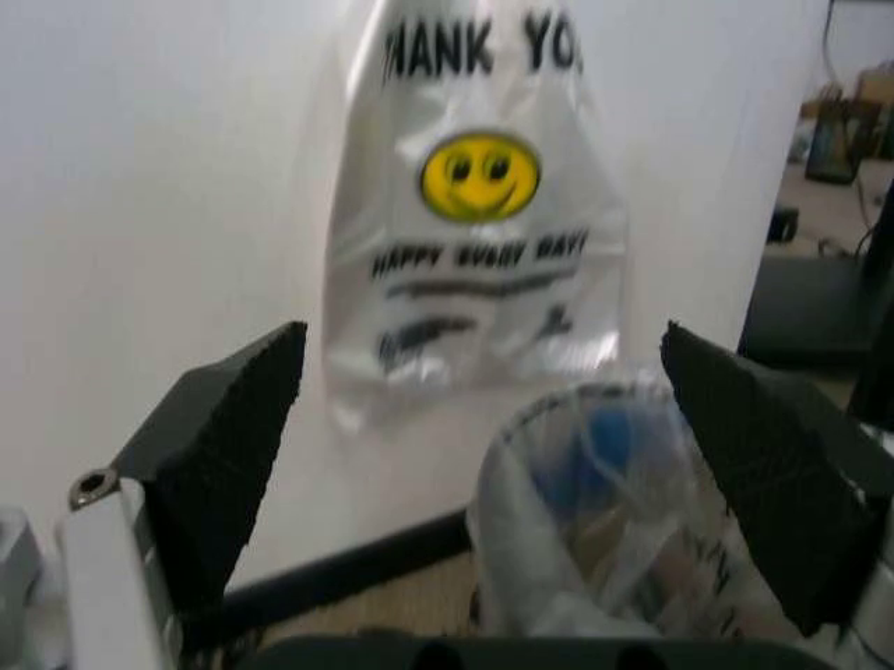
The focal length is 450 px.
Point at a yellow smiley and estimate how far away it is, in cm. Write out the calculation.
Location: (479, 175)
Edges: (421, 178), (538, 178)
Size in pixels = 538 − 421 = 117 px
Real size ≈ 10.8 cm
Distance = focal length × real size ÷ size in pixels = 450 × 10.8 ÷ 117 = 41.5 cm
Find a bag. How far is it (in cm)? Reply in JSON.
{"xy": [477, 251], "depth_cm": 43.3}
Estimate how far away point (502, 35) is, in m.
0.390
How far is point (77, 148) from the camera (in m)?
0.312
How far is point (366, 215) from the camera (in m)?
0.393
